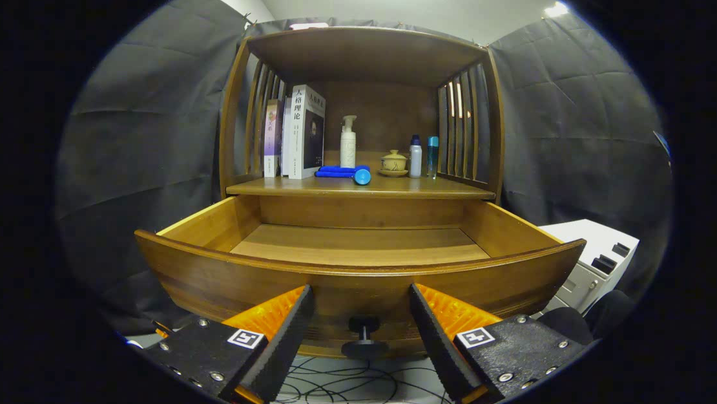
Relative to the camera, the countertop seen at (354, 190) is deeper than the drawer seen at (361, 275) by 8 inches.
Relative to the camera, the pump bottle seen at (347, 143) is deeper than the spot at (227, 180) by 9 inches.
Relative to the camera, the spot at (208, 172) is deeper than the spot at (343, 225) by 13 inches.
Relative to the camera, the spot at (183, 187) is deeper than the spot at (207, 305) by 22 inches.
